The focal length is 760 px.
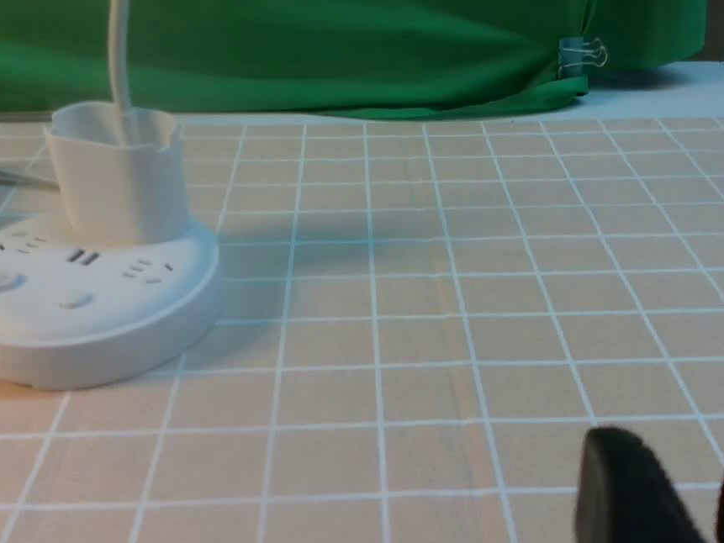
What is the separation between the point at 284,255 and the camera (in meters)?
0.461

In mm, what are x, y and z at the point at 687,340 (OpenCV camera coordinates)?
(168, 35, 386)

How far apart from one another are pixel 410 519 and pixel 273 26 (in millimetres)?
444

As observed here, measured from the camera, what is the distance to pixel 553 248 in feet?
1.513

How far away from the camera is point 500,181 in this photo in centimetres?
53.5

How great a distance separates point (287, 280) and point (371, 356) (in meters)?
0.083

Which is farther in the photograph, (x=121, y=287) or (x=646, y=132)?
(x=646, y=132)

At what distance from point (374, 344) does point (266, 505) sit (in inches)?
4.30

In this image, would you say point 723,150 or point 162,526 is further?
point 723,150

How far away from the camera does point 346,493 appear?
1.014ft

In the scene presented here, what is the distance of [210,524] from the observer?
299mm

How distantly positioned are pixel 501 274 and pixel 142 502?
231mm

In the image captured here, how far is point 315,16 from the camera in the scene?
2.017 ft

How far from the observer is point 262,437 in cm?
33.6

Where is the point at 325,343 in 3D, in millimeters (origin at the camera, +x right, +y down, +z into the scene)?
(-19, 37, 390)

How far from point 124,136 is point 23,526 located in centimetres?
20.1

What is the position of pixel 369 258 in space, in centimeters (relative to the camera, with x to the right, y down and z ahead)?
(0.5, -0.8, 45.6)

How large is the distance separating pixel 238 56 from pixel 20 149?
0.589 feet

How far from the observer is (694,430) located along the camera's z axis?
13.08 inches

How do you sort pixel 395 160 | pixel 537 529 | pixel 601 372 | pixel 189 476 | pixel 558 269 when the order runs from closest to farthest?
pixel 537 529 < pixel 189 476 < pixel 601 372 < pixel 558 269 < pixel 395 160

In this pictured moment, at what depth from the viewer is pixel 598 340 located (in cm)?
38.6

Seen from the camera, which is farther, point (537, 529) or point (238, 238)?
point (238, 238)

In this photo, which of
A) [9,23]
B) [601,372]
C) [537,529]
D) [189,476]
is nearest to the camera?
[537,529]
